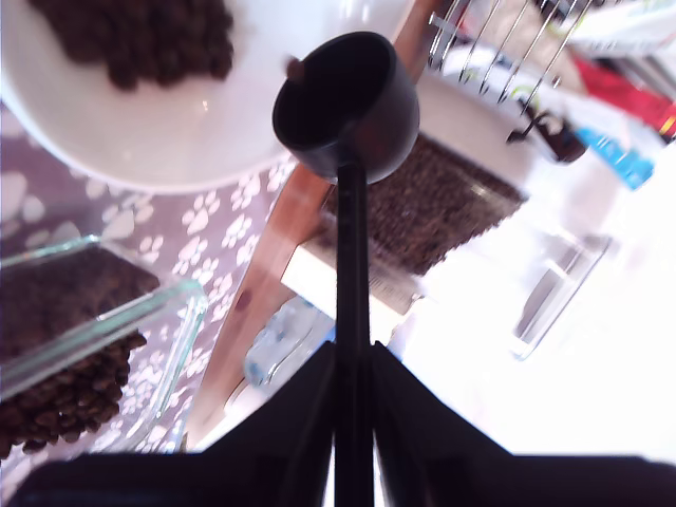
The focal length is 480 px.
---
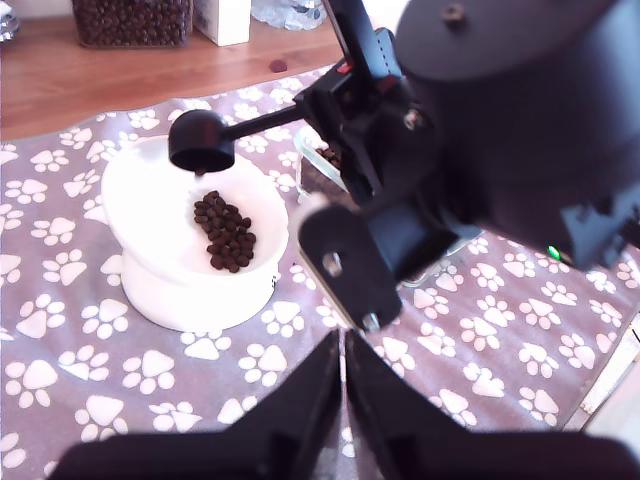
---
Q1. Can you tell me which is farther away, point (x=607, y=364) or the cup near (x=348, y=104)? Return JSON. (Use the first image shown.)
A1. {"estimate": "point (x=607, y=364)"}

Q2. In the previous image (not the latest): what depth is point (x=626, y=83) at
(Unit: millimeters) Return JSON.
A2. {"estimate_mm": 428}

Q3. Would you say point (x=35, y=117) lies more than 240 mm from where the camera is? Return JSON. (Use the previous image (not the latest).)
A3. {"estimate": false}

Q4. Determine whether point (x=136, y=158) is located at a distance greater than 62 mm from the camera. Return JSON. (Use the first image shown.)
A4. {"estimate": true}

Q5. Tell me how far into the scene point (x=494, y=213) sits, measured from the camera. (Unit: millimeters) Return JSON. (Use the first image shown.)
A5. {"estimate_mm": 511}

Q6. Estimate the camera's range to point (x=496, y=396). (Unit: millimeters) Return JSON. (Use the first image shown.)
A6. {"estimate_mm": 639}

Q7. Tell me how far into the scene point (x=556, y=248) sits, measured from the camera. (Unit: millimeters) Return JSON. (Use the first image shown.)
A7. {"estimate_mm": 535}

